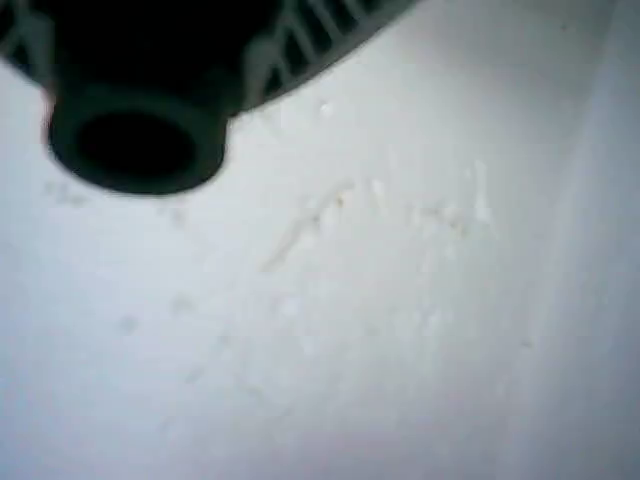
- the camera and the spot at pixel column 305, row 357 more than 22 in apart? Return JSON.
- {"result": false}
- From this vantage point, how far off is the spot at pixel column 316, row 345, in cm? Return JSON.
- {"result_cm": 25.8}
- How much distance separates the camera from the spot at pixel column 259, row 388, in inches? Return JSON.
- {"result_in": 10.1}
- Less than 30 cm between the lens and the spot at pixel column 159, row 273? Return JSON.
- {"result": true}
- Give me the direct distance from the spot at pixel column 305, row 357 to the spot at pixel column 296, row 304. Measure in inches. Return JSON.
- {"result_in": 1.3}
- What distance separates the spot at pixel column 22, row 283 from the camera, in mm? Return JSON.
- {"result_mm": 233}
